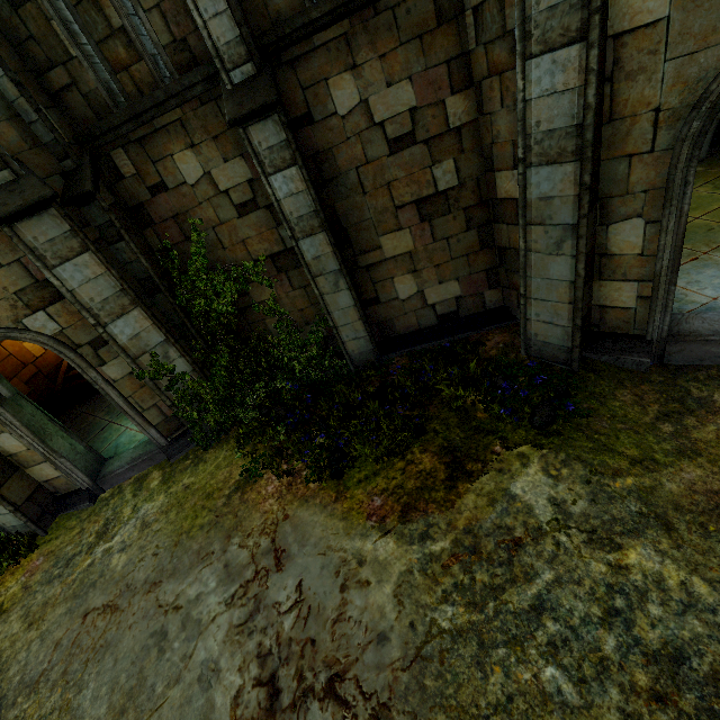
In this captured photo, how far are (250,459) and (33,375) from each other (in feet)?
35.8

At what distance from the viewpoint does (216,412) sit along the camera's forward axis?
7645 mm

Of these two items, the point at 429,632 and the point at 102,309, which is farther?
the point at 102,309

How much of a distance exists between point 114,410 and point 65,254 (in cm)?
673

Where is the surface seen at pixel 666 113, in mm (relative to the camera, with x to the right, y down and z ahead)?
(3553, -2862, 4172)

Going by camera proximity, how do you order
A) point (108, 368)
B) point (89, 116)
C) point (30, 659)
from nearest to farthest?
point (30, 659) < point (89, 116) < point (108, 368)

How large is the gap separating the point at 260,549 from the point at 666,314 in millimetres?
7111

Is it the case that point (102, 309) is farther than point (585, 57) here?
Yes

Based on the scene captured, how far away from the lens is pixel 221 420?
24.9 feet

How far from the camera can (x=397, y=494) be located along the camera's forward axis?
544cm

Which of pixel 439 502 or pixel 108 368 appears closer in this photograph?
pixel 439 502

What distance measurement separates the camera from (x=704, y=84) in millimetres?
3881

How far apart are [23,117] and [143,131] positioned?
179 cm

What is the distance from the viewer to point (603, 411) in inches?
212

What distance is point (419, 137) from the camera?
6.11 metres

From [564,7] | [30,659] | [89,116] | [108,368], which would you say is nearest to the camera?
[564,7]

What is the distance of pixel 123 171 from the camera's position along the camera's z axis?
670cm

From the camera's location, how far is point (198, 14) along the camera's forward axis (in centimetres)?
507

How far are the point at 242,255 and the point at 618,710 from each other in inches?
323

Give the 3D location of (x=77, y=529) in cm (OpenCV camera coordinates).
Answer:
(-605, 362, 770)

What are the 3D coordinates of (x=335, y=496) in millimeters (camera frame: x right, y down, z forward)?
(-390, 2204, 5805)

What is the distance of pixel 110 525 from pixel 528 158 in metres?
9.95

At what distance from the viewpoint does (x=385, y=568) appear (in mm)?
4695
